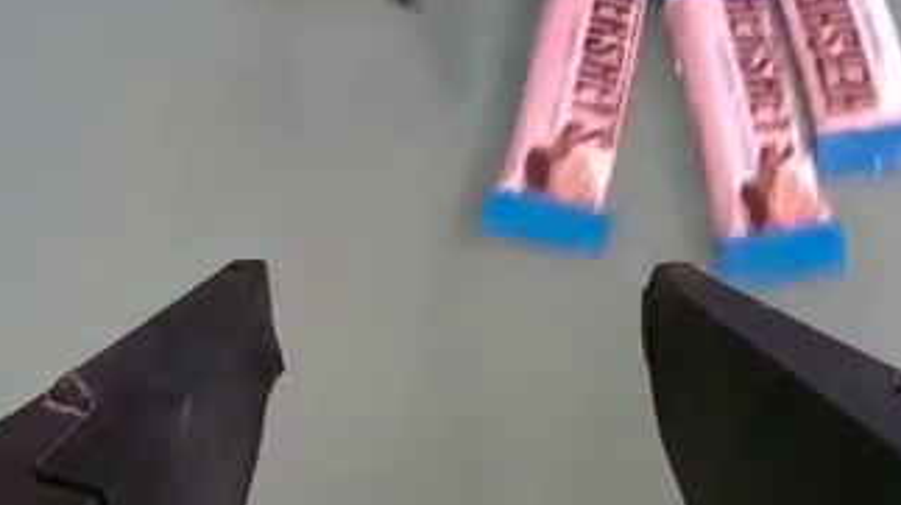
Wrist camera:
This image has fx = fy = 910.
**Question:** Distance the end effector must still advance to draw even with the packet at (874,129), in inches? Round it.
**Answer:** Approximately 6 in.

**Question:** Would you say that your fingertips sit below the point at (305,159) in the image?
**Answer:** Yes.

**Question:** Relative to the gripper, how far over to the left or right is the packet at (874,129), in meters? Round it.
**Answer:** Probably 0.13 m right.

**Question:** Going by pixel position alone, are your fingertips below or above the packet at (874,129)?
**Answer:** The fingertips appear below the packet at (874,129) in the image.

